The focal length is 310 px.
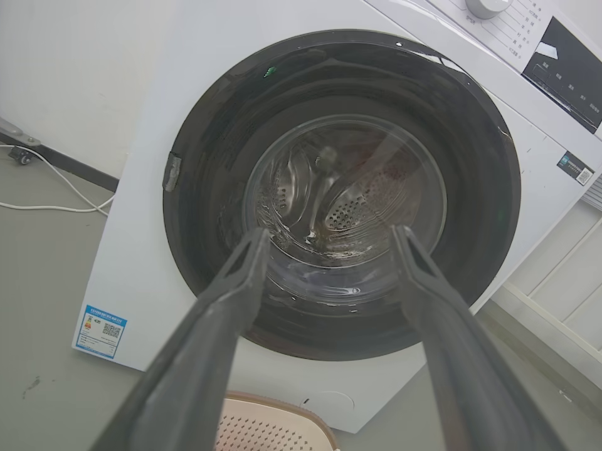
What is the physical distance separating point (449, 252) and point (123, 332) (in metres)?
0.57

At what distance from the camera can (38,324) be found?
2.095 feet

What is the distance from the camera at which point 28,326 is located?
62.7 cm

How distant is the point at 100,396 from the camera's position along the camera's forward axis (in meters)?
0.58

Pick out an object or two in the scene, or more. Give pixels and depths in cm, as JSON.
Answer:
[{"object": "door", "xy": [198, 206], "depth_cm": 43.0}]

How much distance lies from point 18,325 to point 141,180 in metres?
0.45

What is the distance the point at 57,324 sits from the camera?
0.66 m

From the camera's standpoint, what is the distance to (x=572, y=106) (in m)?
0.38

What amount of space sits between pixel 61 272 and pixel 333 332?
656mm

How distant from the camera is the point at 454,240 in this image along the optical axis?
447 mm

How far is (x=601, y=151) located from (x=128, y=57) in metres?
1.13

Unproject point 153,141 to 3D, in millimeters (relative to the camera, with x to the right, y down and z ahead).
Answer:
(-191, -109, 417)

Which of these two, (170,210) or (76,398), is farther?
(76,398)

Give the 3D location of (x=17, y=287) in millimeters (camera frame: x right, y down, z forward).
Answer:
(-589, 129, 684)

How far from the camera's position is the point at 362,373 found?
0.61 m

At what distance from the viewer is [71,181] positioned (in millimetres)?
1047

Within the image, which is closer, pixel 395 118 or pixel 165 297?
pixel 395 118

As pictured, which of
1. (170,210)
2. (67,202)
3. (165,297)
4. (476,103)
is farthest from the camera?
(67,202)
